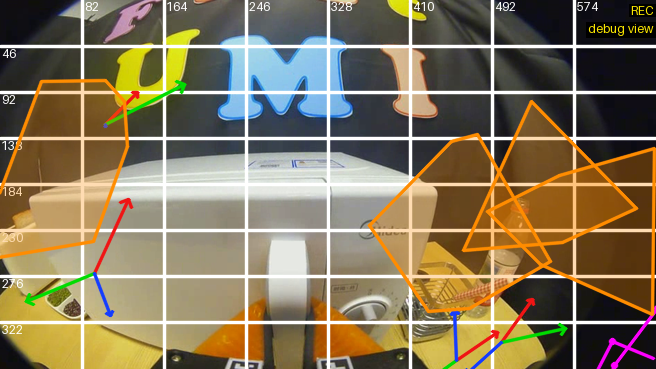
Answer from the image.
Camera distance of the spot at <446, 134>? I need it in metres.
0.592

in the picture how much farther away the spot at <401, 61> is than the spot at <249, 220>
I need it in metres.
0.436

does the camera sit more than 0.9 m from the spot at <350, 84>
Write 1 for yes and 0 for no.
0

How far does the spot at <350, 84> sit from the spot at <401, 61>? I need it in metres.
0.200

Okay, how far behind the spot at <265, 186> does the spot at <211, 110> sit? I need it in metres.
0.385

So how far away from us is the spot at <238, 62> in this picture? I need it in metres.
0.486

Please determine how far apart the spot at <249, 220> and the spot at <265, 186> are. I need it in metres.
0.022

